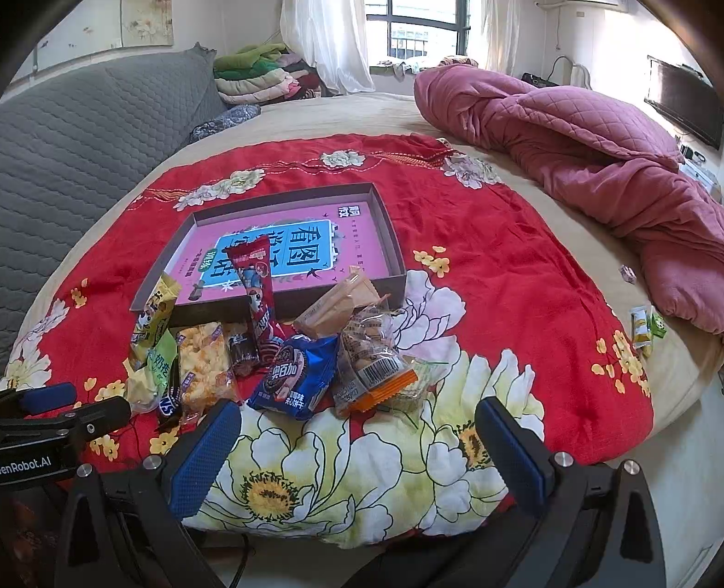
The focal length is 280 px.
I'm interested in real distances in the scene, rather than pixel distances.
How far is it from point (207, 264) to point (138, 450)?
245 millimetres

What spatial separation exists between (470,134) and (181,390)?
33.47 inches

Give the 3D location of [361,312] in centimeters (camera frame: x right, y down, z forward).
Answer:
(-0.1, 1.4, 22.1)

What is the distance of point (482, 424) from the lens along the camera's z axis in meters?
0.097

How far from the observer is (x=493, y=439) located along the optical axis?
0.281 ft

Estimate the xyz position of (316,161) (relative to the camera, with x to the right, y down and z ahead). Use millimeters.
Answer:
(-96, -284, 550)

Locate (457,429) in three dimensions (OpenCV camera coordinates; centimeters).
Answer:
(6.7, 9.3, 17.2)

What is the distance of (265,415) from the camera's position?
188 millimetres

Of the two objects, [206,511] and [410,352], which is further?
[410,352]

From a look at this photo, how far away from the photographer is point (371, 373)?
0.179 m

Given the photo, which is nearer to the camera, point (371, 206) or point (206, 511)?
point (206, 511)

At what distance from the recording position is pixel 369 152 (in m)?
0.586

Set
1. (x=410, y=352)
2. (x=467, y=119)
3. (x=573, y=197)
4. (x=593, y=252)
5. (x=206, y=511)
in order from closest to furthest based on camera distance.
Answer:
(x=206, y=511) → (x=410, y=352) → (x=593, y=252) → (x=573, y=197) → (x=467, y=119)

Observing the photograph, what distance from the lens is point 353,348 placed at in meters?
0.196

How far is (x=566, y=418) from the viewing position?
17.2cm

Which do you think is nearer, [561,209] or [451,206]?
[451,206]

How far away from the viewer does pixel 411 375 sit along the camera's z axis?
0.172 meters

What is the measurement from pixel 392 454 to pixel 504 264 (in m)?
0.265

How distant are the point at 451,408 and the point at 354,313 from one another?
10.5cm

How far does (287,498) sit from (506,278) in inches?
11.97

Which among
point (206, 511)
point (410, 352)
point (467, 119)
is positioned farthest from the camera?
point (467, 119)

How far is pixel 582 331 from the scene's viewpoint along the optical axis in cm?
23.4

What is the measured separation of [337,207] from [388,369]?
0.301m
